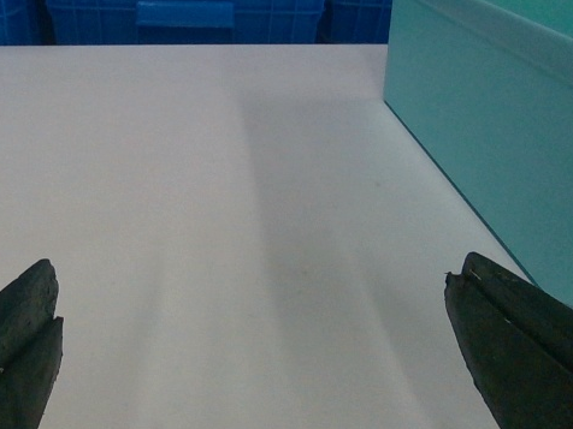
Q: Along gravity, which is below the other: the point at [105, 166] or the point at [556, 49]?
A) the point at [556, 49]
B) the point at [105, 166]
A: B)
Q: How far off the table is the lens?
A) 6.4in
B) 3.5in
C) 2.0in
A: A)
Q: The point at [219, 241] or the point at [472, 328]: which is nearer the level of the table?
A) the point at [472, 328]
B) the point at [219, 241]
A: B)
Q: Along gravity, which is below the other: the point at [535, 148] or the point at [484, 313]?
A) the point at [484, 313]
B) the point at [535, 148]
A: B)
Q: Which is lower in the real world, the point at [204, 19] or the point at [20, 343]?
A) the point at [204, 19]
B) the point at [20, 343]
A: A)
